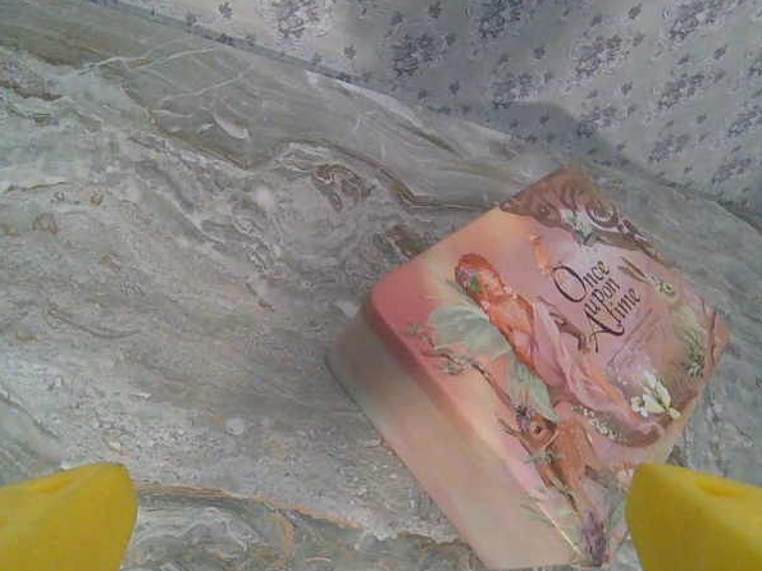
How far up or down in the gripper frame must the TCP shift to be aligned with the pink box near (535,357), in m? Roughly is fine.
0.08 metres down.
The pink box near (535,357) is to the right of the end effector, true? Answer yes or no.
Yes.
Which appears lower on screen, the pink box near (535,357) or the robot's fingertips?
The robot's fingertips.
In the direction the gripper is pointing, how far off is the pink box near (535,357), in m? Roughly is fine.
0.17 metres.
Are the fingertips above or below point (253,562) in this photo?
Above.
